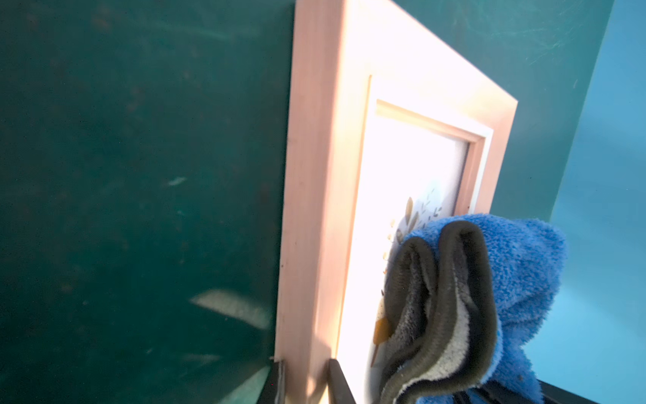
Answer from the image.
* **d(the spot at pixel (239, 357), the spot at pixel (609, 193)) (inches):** 19.7
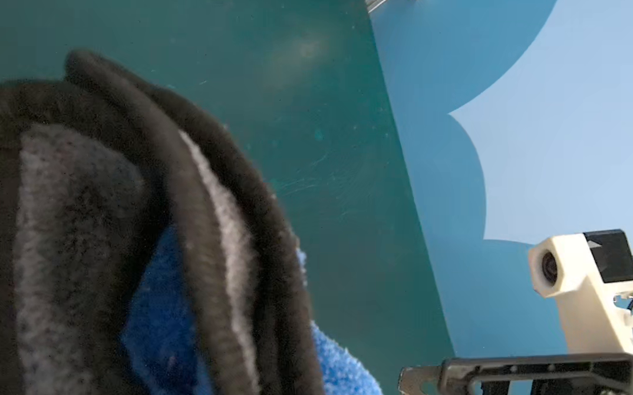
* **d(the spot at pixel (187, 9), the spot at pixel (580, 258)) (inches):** 14.1
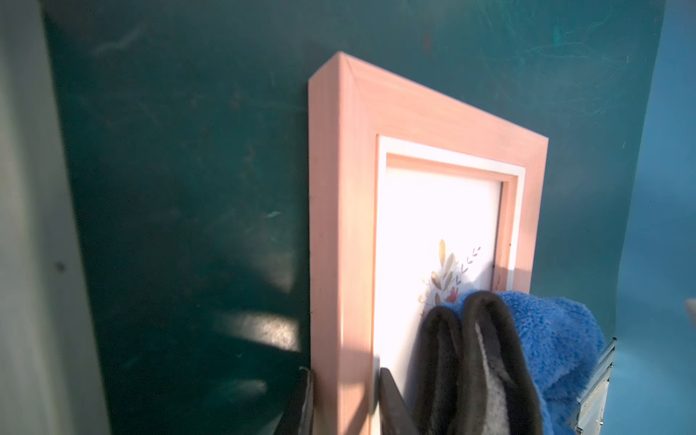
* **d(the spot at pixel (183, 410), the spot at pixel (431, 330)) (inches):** 3.8
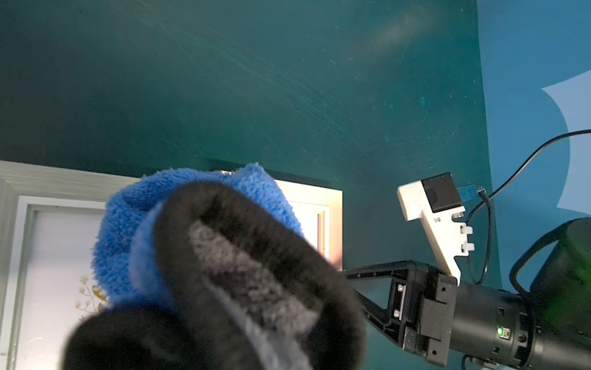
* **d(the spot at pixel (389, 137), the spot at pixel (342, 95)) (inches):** 3.6
